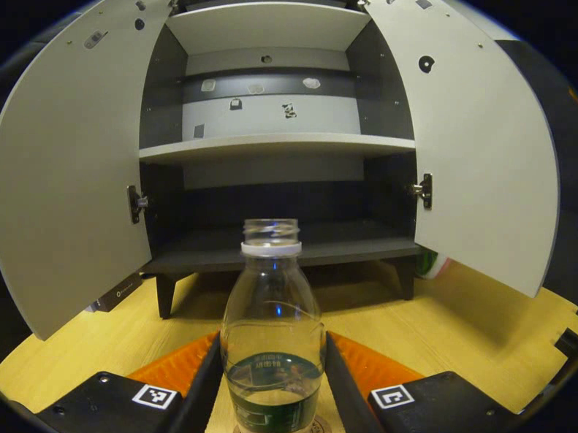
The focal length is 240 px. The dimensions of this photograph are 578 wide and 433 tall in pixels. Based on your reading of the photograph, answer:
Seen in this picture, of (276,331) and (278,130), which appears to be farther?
(278,130)

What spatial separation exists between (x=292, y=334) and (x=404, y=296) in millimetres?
399

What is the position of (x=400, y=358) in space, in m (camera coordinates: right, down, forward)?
(0.166, 0.223, 0.248)

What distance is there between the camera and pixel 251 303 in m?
0.103

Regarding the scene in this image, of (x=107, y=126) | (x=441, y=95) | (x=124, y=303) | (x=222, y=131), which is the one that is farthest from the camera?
(x=222, y=131)

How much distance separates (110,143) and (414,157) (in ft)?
1.500

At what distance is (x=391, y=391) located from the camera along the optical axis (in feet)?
0.192

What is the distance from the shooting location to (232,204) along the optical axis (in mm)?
569

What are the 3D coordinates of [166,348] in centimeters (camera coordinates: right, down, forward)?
(-18.8, 22.9, 26.9)

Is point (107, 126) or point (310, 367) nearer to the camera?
point (310, 367)

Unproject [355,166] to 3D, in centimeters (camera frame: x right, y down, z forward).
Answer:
(17.7, -15.4, 59.2)

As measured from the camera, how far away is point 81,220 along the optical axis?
16.7 centimetres

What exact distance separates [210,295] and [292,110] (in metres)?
0.557

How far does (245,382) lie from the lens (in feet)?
0.299

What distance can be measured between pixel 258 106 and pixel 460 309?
715 millimetres

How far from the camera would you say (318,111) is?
57.5 cm

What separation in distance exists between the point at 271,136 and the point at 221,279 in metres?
0.400

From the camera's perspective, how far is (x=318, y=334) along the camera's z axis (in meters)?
0.108

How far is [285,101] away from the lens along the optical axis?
561mm

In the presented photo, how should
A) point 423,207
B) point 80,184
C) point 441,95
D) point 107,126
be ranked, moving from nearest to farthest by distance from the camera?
point 80,184
point 107,126
point 441,95
point 423,207

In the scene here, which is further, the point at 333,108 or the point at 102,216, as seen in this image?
the point at 333,108

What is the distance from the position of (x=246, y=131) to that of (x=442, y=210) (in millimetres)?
491

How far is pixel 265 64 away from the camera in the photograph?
540mm
